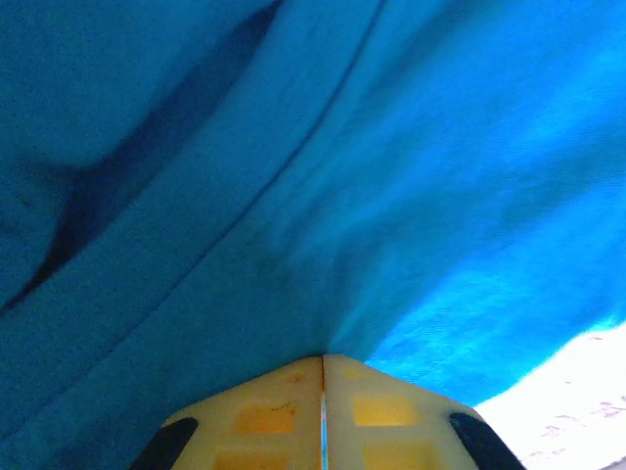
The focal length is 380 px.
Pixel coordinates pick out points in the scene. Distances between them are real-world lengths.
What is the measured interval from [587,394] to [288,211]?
183 mm

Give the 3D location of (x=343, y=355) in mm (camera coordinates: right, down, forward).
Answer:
(6, 28, 89)

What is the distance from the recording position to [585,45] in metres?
0.08

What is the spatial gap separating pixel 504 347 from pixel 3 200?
0.12 metres

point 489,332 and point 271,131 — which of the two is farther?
point 489,332

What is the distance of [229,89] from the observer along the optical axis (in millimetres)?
69

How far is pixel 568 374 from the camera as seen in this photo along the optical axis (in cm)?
16.4

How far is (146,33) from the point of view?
0.200ft

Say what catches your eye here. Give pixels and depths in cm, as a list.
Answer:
- t-shirt [294, 147]: 7.3 cm

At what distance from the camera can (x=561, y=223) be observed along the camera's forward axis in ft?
0.31

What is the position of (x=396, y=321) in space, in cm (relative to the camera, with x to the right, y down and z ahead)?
(2.0, 2.1, 9.4)

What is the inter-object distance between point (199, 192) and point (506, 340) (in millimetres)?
92

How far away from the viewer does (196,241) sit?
0.07 m

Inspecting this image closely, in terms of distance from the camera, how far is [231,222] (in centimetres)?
7.5

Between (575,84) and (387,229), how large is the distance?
0.170ft

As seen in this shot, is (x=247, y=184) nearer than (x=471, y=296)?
Yes

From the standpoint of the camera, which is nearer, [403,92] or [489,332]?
[403,92]

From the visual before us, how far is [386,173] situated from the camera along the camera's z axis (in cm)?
8.1
